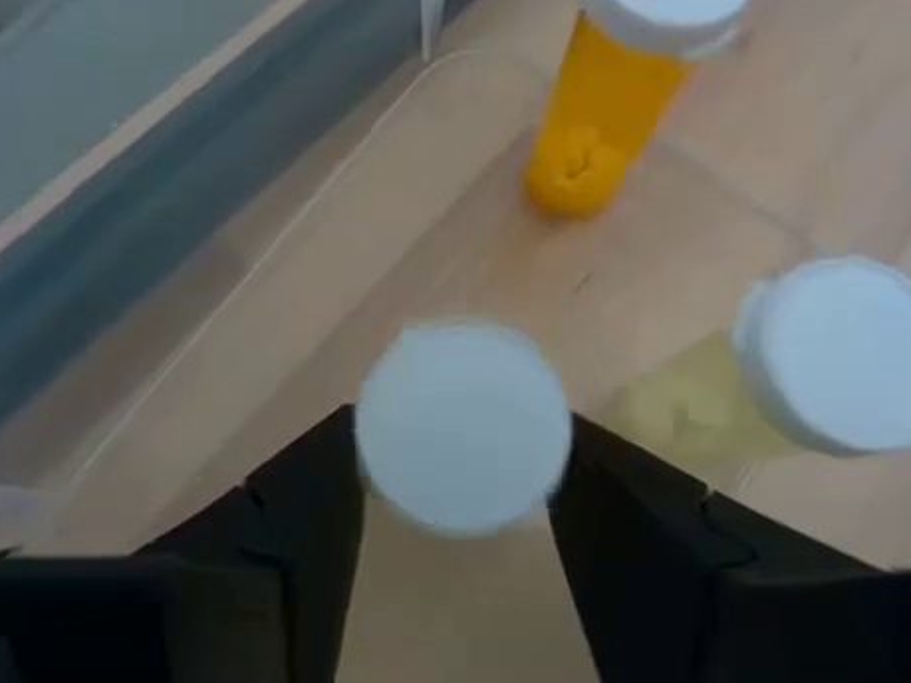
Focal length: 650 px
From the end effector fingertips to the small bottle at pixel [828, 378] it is 54 mm.
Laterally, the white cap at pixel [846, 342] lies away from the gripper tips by 41 mm right.
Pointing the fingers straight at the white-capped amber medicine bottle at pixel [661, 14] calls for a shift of 27 mm right and 67 mm up.
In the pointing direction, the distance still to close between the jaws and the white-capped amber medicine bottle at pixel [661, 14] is 7 mm.
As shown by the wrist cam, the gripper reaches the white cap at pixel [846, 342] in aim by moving up.
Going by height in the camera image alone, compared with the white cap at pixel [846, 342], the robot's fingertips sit lower.
